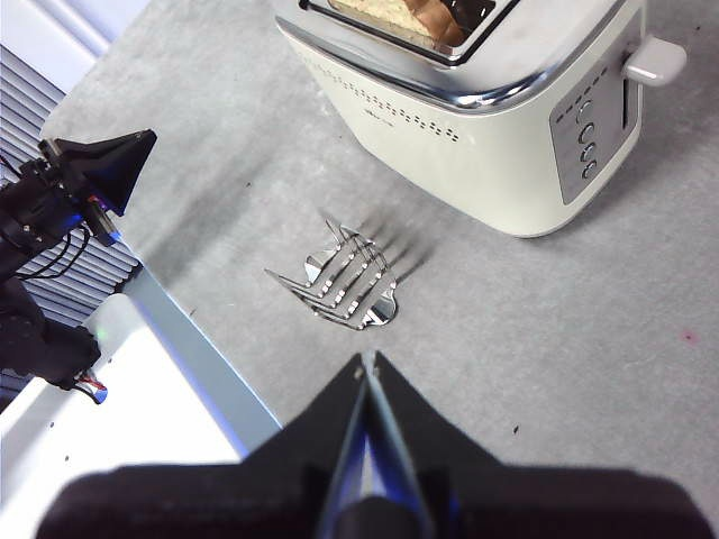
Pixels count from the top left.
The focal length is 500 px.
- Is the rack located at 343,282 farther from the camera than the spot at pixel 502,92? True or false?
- True.
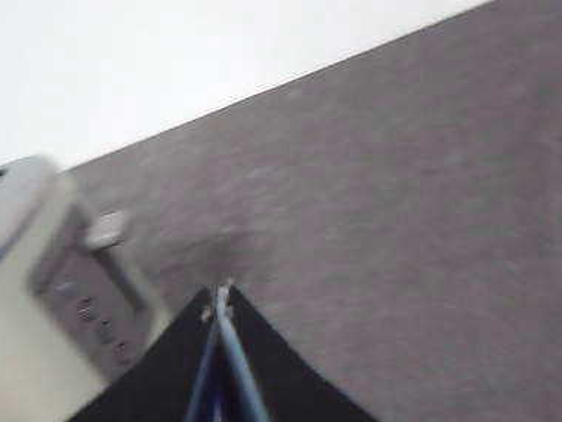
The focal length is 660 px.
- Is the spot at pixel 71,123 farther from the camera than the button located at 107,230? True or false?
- True.
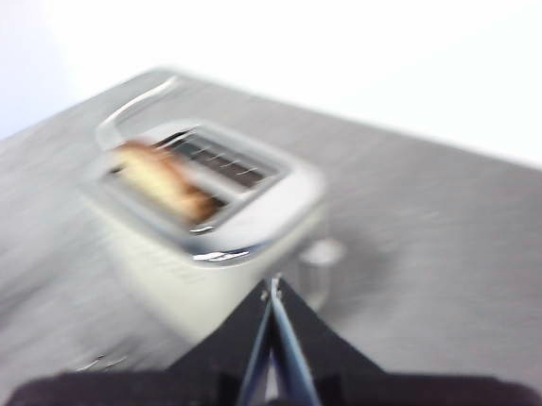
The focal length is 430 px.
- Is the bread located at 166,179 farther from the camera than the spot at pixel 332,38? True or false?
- False.
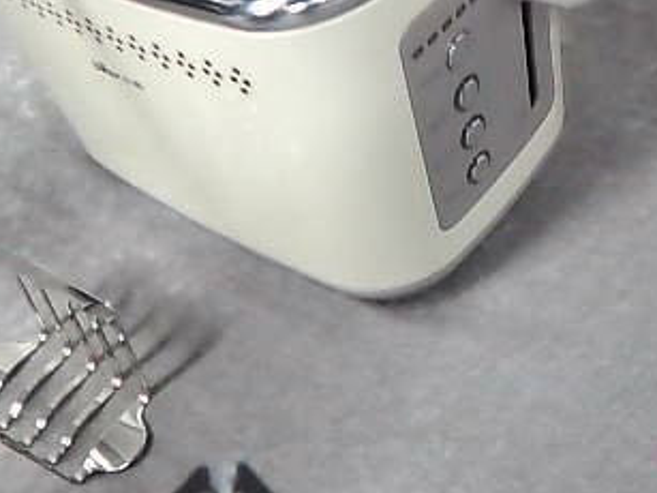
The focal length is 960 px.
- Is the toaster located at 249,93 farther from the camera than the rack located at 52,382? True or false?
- False.
